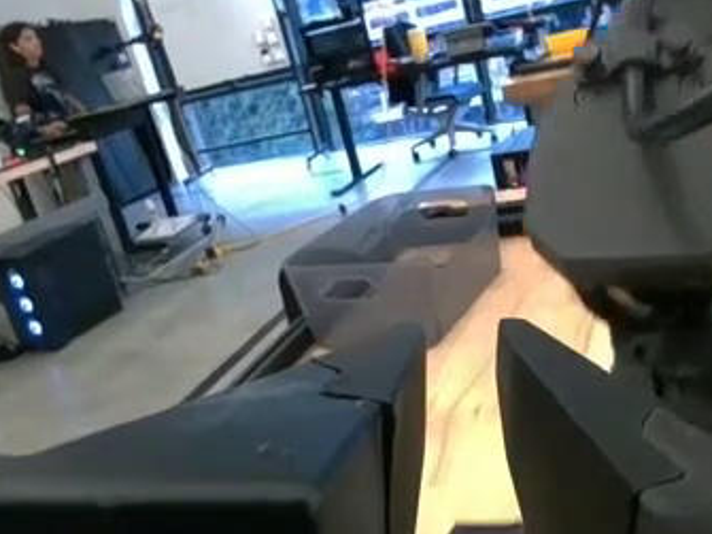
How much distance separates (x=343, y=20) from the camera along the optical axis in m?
4.753

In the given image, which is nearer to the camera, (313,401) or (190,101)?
(313,401)

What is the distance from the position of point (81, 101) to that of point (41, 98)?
27.8 centimetres

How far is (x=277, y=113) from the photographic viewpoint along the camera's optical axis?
17.167ft

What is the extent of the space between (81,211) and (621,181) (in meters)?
3.800

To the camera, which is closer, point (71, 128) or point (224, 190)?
point (71, 128)

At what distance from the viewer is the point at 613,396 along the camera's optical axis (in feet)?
0.248

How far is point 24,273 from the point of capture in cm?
330.3

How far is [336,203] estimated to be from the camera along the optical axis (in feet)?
15.079

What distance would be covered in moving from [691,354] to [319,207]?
4.407 meters

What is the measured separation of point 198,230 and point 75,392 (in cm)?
183.6

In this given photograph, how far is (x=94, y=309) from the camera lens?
11.793 feet

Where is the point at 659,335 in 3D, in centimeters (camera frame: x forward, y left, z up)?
(23.3, -10.5, -2.3)

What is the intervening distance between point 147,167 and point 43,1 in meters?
1.265

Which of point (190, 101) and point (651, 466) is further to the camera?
point (190, 101)

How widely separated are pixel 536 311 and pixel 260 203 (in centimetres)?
456.8

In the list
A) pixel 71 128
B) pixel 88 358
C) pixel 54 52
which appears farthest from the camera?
pixel 54 52

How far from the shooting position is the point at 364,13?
4793 millimetres

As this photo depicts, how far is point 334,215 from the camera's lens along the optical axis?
435.8 cm

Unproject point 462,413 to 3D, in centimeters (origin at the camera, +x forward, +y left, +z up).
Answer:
(46.7, -7.2, -9.8)

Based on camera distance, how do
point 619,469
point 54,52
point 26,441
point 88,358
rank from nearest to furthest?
1. point 619,469
2. point 26,441
3. point 88,358
4. point 54,52

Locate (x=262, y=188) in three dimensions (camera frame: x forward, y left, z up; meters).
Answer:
(5.404, 0.721, 0.620)

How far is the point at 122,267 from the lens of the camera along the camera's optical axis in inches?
159.14
